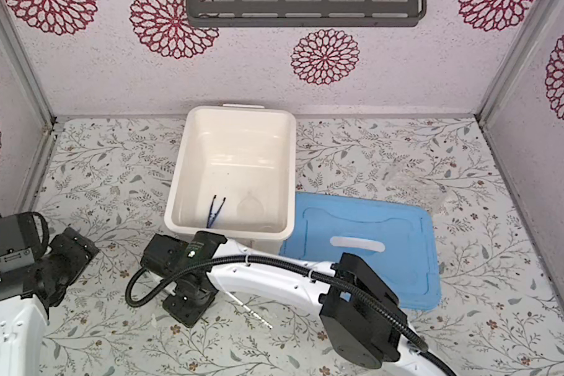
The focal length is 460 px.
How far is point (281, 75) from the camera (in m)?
1.194
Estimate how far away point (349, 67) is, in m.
1.180
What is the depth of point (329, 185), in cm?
110.2
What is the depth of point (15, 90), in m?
1.157
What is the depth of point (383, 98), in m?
1.255
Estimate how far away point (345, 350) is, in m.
0.583
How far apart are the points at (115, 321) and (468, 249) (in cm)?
74.8
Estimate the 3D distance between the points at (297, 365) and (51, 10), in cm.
90.6
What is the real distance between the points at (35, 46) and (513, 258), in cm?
118.1
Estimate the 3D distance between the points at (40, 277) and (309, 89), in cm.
84.6
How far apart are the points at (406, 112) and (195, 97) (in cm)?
58.4
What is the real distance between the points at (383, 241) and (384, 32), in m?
0.488
